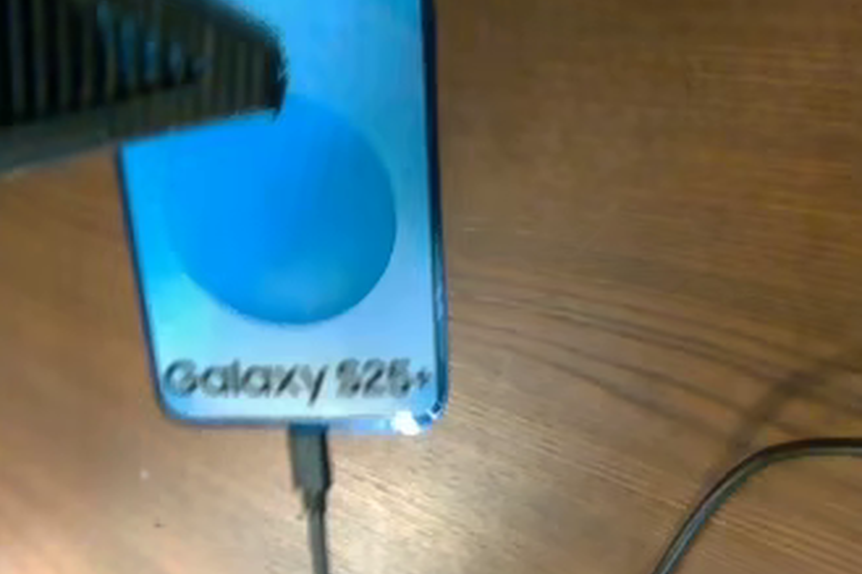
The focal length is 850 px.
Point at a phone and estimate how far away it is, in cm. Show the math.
Position in the image: (281, 203)
Edge pixels: (118, 159), (433, 147)
Size in the image = √((433 - 118)² + (159 - 147)²) = 315 px
Actual size ≈ 7.8 cm
Depth = focal length · actual size / size in the image = 850 · 7.8 / 315 = 21.0 cm
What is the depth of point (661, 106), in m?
0.256
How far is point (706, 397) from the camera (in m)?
0.258
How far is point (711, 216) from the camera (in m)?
0.250
